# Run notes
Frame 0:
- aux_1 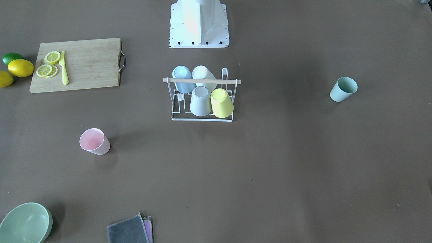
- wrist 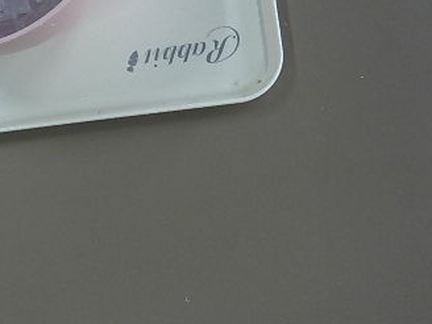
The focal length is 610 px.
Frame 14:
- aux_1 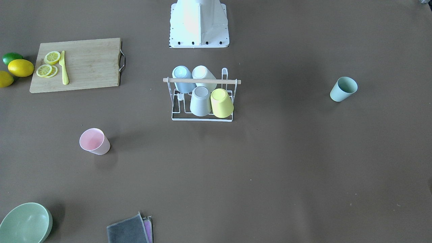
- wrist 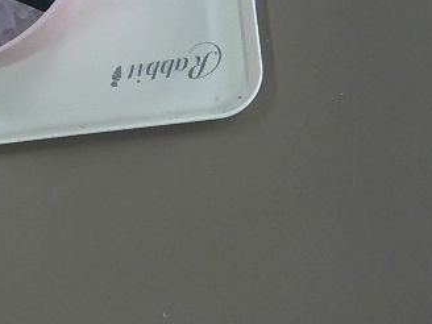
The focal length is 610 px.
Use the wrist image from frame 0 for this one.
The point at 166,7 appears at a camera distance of 46.3 cm.
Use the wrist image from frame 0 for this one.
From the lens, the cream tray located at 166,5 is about 46.3 cm away.
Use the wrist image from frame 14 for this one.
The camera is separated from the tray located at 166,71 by 46.1 cm.
